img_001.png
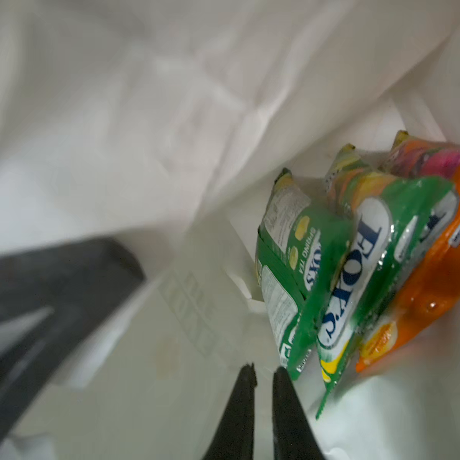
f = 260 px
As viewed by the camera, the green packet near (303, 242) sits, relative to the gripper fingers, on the right.
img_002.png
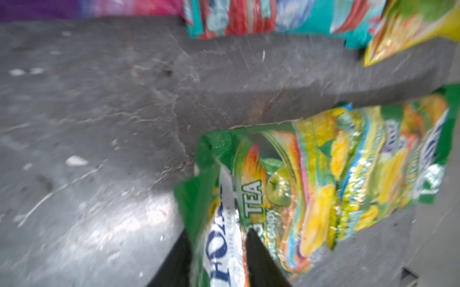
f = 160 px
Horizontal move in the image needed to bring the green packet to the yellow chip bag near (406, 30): right.
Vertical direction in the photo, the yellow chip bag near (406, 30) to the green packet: down.
